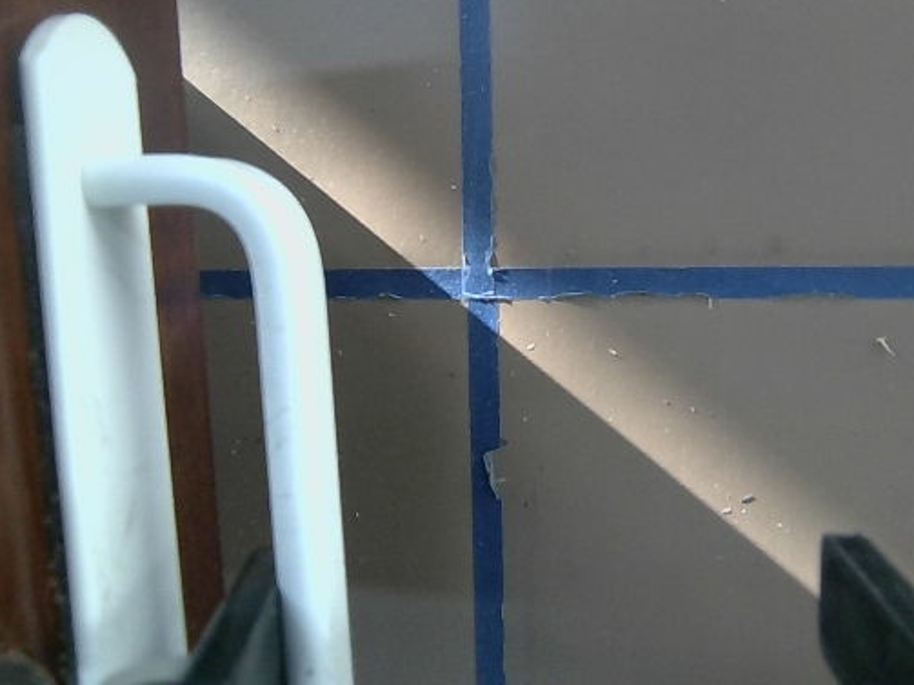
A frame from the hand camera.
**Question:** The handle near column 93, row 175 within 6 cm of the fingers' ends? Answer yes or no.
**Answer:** No.

